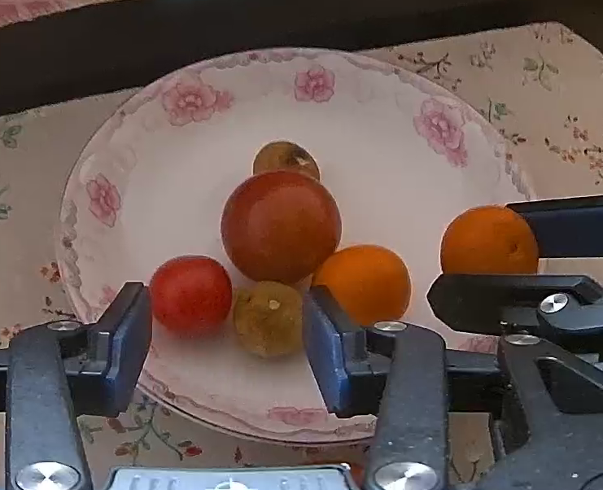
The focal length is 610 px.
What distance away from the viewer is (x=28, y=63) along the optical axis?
26.8 cm

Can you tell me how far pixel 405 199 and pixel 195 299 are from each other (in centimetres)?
10.4

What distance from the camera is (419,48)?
32.8 cm

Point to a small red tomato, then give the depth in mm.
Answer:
(190,295), 198 mm

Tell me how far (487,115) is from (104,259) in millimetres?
201

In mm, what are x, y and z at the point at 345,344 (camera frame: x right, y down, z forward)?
(9, 19, 116)

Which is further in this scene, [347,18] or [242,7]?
[347,18]

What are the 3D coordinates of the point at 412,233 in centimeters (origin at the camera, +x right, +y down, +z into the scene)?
(4.5, -0.4, 24.7)

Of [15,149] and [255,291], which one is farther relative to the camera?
[15,149]

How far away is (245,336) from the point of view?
0.200 meters

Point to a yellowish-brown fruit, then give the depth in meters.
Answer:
(269,321), 0.197 meters

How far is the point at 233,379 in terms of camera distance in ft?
0.649

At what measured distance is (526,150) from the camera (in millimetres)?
290

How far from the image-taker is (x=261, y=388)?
0.196 meters

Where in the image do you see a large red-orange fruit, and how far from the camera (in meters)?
[281, 228], 0.205 meters

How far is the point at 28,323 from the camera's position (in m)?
0.216

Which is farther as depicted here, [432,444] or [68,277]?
[68,277]

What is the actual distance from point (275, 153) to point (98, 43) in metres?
0.115

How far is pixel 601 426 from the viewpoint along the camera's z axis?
6.7 cm

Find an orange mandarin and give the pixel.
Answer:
(363,285)

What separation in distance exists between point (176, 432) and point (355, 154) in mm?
141

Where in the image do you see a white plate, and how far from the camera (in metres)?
[395, 137], 0.268 metres
